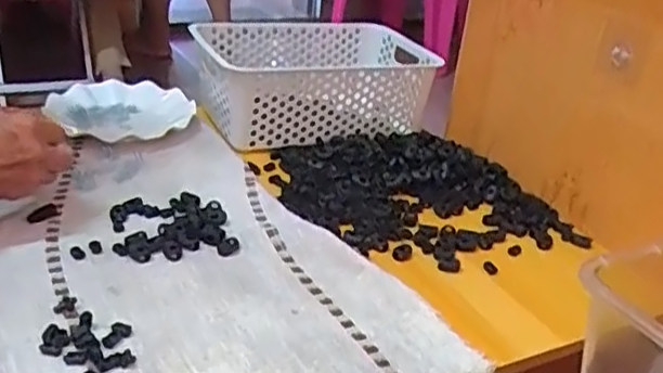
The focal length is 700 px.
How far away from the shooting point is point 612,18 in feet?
2.272

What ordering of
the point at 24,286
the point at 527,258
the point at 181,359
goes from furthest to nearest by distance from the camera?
the point at 527,258
the point at 24,286
the point at 181,359

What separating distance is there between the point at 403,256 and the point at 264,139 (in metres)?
0.255

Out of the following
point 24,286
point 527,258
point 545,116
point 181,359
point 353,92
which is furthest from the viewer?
point 353,92

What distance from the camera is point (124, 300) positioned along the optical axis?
580 millimetres

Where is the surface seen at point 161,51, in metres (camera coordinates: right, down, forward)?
(-0.574, -0.457, 2.357)

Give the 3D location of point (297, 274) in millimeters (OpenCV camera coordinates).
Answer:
(-31, 80, 634)

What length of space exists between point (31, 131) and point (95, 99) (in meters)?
0.267

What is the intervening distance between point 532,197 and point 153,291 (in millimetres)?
445

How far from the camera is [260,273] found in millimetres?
629

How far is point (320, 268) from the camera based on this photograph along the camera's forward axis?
637 millimetres

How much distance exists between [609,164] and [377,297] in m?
0.302

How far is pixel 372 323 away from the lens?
58.7cm

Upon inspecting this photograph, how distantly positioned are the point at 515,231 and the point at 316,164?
0.243 m

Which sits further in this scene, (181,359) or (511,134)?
(511,134)

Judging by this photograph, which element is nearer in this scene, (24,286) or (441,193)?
(24,286)

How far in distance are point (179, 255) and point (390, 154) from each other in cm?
30.0

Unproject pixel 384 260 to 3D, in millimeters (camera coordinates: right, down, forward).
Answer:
(52, 73, 684)

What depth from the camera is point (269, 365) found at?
529 millimetres

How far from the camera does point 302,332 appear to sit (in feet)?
1.867

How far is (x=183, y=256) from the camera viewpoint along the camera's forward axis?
0.642m

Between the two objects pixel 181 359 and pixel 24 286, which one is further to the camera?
pixel 24 286

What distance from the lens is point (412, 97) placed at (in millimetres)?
911
